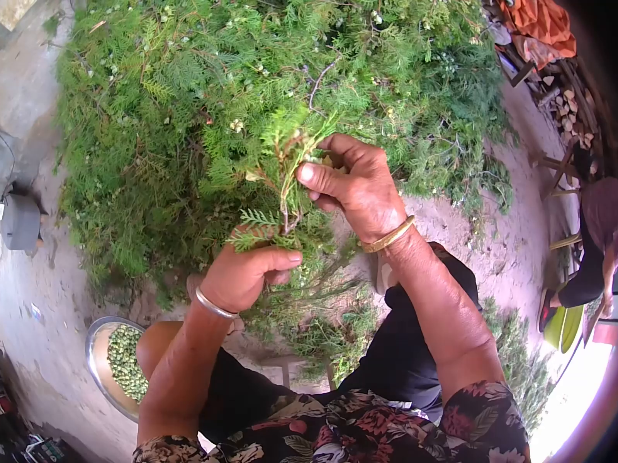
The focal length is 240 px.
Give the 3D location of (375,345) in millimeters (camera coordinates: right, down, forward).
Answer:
(138, 227, 425)

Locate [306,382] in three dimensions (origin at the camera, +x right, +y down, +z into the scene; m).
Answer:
(0.010, 0.501, 0.676)

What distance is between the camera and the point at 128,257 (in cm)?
55.1

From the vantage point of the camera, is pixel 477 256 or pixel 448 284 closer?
pixel 448 284

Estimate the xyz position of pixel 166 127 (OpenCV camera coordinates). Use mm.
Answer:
(-320, -242, 437)

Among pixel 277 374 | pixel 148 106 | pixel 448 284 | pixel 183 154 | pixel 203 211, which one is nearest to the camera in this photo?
pixel 448 284

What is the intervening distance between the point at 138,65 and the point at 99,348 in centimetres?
92.9

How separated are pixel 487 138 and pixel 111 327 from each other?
5.616ft

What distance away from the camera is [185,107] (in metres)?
0.43

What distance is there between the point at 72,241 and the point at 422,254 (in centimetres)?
122.3

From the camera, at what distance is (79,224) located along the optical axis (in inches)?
25.18

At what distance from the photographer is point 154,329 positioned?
284 millimetres

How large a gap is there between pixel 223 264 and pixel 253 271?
31 millimetres

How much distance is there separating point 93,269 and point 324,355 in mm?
891

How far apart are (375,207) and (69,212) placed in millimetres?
1043

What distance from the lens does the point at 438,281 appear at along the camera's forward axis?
0.22 metres

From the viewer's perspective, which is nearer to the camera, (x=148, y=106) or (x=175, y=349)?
(x=175, y=349)

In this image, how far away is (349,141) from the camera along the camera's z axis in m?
0.22

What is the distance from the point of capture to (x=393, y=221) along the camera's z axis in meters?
0.20

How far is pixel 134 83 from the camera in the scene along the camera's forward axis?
33.8 centimetres

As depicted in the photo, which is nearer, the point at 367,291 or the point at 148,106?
the point at 148,106

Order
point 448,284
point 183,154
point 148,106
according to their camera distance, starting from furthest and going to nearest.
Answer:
point 183,154 → point 148,106 → point 448,284

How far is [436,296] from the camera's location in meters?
0.22
